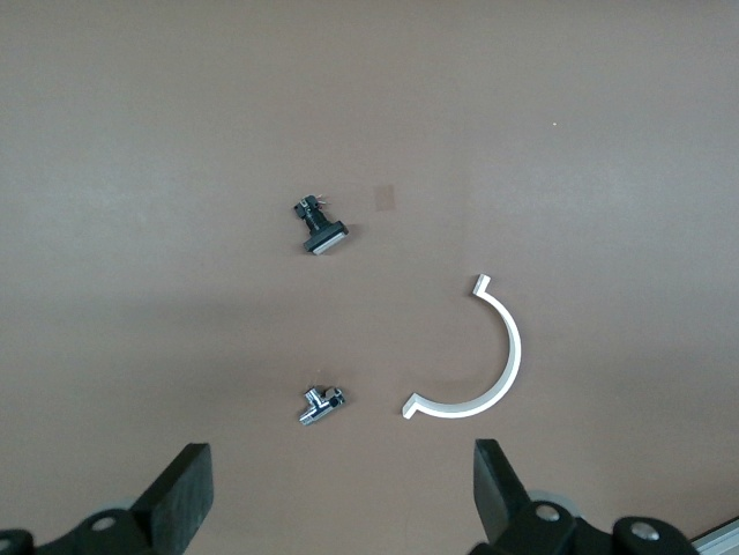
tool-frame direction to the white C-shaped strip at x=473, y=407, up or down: down
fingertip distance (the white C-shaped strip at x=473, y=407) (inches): 15.9
